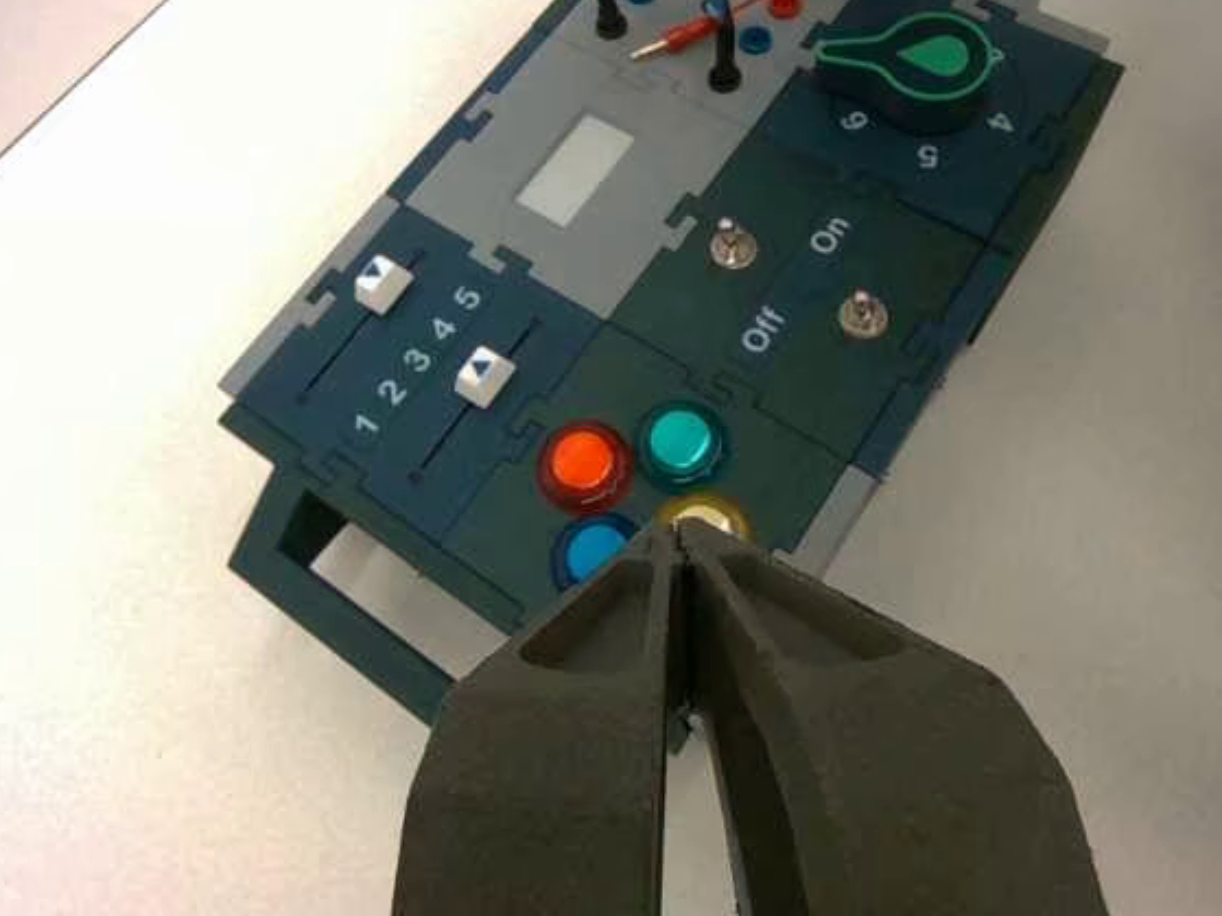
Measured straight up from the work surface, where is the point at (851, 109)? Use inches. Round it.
About 3 inches
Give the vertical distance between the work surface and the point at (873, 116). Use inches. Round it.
About 3 inches
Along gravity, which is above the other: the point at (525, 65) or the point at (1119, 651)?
The point at (525, 65)
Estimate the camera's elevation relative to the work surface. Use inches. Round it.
About 15 inches
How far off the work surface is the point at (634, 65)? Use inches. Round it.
About 3 inches
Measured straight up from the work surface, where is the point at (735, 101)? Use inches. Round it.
About 3 inches
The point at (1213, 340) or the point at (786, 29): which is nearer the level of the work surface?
The point at (1213, 340)
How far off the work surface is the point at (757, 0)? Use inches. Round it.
About 3 inches
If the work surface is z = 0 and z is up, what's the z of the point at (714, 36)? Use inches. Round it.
About 3 inches
